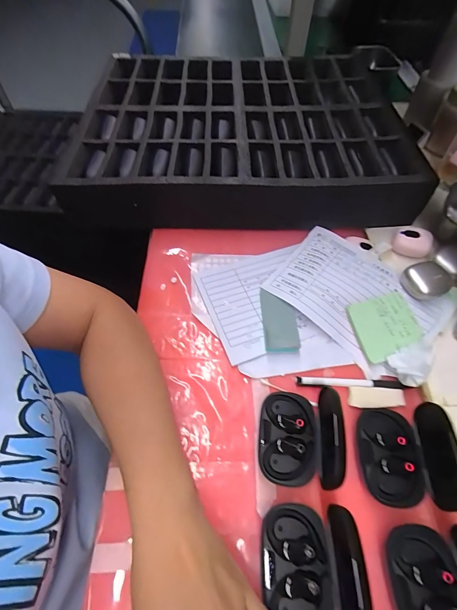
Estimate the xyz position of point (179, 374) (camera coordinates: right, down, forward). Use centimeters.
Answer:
(-5.7, 8.2, 35.6)

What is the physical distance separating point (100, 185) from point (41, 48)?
0.846m

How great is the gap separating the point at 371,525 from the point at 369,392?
126mm

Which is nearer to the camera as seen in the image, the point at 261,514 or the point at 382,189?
the point at 261,514

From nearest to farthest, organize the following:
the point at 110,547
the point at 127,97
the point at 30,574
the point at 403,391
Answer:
the point at 30,574, the point at 110,547, the point at 403,391, the point at 127,97

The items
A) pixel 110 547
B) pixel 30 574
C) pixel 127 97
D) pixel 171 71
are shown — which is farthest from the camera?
pixel 171 71

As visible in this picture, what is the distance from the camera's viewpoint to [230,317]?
39.3 cm

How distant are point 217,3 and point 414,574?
7.581 ft

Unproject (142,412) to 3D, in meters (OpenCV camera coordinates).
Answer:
(-0.076, 0.096, 0.271)

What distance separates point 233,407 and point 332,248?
10.27 inches

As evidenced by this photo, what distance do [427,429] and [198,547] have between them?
0.757 feet

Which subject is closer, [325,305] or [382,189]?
[325,305]

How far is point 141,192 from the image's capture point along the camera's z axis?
429 millimetres

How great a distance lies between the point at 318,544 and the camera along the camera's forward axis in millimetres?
261

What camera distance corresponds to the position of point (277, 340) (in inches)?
14.70

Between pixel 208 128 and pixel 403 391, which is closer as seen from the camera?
pixel 403 391

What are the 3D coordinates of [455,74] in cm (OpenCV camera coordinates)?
(41.6, -42.1, 55.6)

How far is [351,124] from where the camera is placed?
566 mm

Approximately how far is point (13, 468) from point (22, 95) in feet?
3.910

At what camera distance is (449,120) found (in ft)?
1.850

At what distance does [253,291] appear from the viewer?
16.55 inches

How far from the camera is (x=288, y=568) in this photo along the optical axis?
25.0cm

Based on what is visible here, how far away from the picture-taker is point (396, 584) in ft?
0.822
